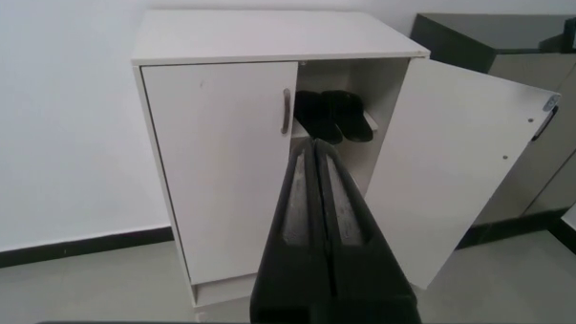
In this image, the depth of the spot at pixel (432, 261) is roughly 73.7 centimeters.
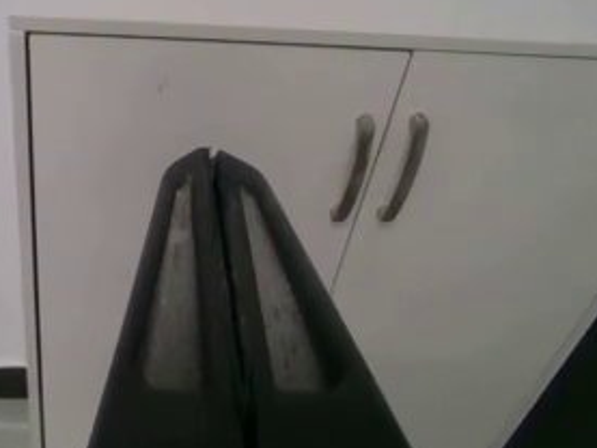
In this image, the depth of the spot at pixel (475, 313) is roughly 59.6 centimeters.
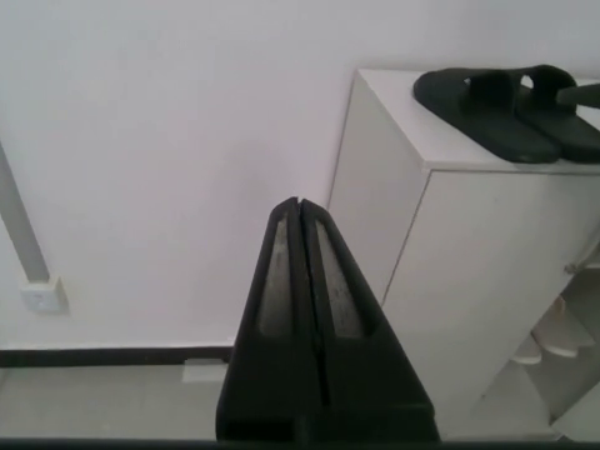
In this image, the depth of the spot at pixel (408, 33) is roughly 53.9 centimeters.
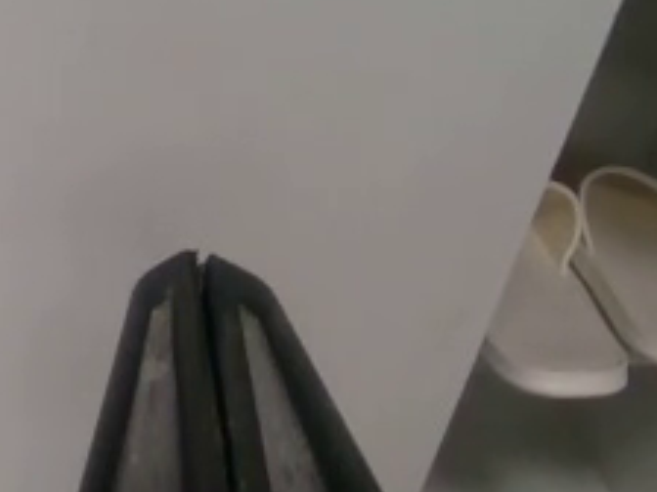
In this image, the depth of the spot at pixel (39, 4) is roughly 23.3 centimeters.
